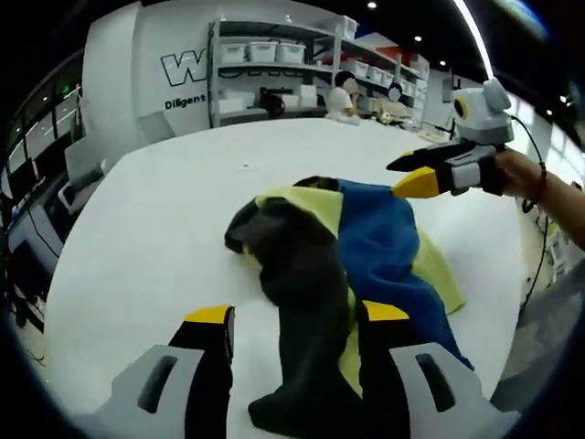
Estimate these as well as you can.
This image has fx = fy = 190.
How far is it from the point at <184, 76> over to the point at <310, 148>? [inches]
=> Around 90.9 in.
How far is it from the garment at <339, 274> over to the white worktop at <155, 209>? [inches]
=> Around 12.6 in.
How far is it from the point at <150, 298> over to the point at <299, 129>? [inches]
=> Around 30.9 in.
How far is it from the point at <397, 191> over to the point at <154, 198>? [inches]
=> Around 15.9 in.
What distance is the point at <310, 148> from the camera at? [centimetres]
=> Around 53.8 cm.
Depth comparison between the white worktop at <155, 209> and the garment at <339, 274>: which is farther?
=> The white worktop.
